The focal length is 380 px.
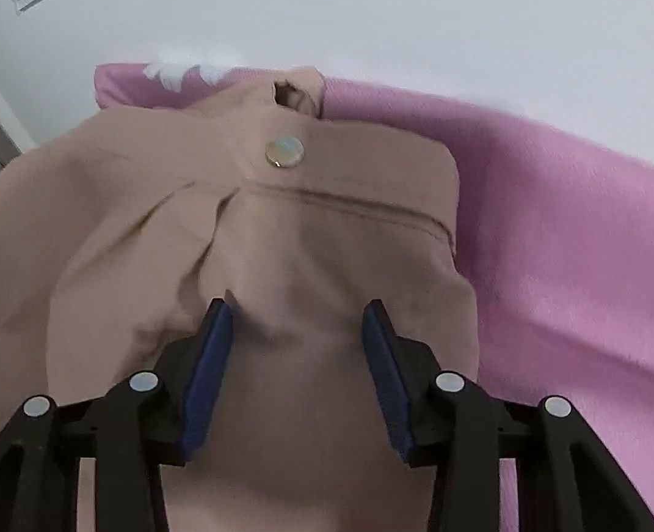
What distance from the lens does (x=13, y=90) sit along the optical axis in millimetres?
572

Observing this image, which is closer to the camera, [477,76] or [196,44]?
[477,76]

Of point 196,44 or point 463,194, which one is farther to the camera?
point 196,44

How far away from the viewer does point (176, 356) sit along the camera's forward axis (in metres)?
0.089

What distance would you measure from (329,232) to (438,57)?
0.086 m

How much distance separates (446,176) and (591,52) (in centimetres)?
7.5

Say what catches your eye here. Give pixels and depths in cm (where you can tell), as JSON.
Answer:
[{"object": "garment", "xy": [294, 436], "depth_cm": 10.0}, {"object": "button", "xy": [284, 150], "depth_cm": 12.4}, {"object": "pink blanket", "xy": [629, 284]}]

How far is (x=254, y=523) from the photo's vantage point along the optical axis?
0.085 meters

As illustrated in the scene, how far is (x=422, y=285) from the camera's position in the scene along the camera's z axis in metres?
0.119

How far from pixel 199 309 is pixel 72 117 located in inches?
21.29

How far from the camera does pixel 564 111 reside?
0.116 m

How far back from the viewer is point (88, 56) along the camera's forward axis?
0.277m

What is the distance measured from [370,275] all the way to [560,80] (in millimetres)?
103

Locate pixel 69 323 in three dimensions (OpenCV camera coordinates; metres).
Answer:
(-0.093, 0.024, 0.112)

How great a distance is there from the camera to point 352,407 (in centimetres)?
10.6

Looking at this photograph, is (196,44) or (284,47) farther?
(196,44)

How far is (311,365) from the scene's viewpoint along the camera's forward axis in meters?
0.111

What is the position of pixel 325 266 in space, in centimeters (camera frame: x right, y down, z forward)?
(0.0, 0.0, 12.0)
